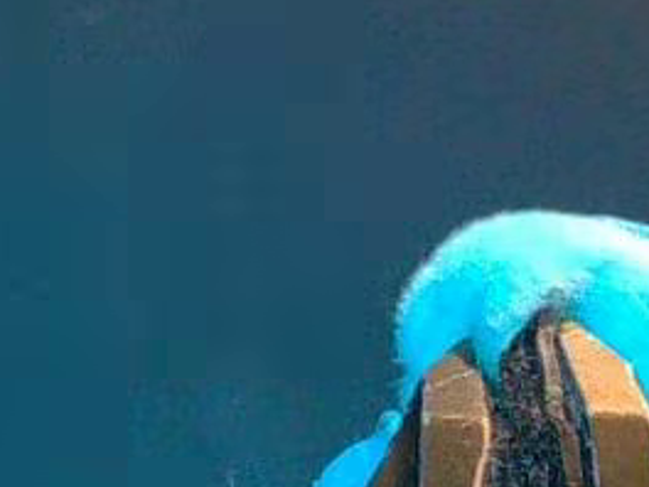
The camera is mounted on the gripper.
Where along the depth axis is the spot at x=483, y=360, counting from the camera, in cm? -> 10.2 centimetres
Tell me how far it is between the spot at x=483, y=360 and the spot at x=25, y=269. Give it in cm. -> 16.3 centimetres
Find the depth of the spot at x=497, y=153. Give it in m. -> 0.285 metres
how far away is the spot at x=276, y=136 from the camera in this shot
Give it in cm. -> 27.5 centimetres
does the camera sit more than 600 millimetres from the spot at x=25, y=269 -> Nope
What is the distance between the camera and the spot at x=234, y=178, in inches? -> 10.4 inches
